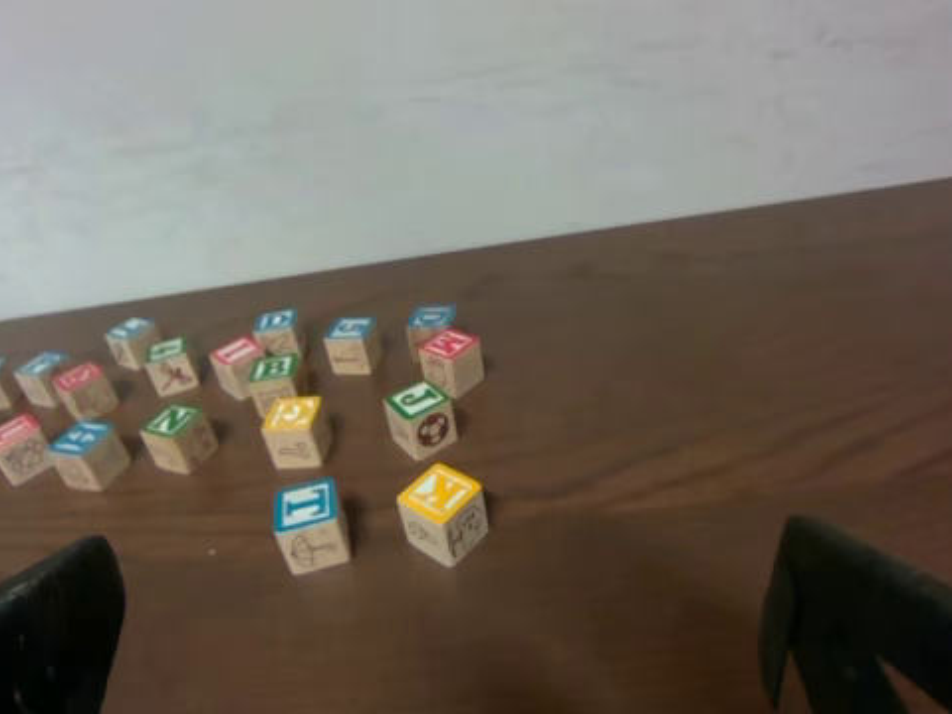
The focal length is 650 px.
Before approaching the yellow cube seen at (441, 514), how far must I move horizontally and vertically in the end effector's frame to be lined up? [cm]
right by 0.2, then down by 11.6
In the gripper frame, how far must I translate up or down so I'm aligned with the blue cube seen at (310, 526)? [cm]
down by 12.6
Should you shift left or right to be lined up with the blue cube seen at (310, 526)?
left
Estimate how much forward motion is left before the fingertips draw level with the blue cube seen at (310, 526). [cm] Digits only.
16.6
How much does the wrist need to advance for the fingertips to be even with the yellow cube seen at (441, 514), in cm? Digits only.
16.3
